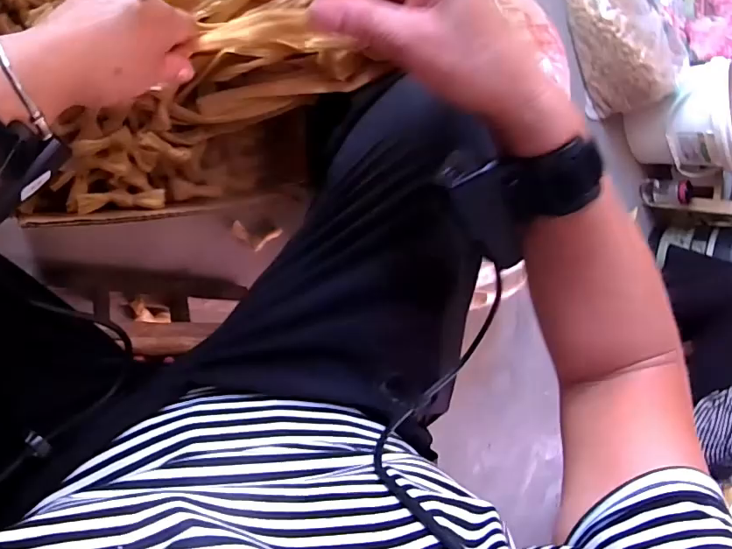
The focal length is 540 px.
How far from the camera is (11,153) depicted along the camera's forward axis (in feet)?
0.722

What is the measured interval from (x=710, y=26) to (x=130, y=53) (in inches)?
67.27

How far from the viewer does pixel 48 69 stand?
0.222 meters

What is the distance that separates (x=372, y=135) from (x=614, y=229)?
208mm

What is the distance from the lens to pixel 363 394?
15.34 inches

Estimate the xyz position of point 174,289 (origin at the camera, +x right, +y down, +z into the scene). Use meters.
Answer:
(-0.258, 0.022, 0.696)

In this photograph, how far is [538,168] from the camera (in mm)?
278

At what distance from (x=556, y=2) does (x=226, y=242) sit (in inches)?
46.72

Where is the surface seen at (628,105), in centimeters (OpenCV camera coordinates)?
(73.6, -42.5, 128.4)

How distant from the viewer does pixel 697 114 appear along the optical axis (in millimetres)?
1227

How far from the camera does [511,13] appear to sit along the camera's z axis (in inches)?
20.23

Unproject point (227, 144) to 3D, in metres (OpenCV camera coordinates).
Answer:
(-0.141, -0.134, 0.531)

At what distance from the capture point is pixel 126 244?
668 millimetres

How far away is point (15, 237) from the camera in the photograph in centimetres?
60.4

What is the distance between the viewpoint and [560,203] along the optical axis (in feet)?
0.934
